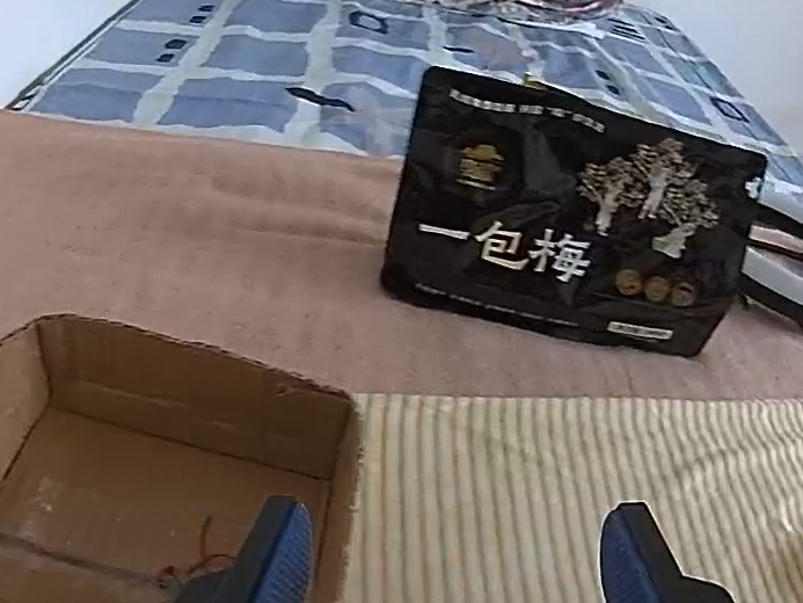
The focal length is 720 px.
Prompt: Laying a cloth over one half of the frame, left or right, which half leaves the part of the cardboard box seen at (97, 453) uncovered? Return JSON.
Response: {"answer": "right"}

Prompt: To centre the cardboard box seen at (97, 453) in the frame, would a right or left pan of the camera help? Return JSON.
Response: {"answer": "left"}

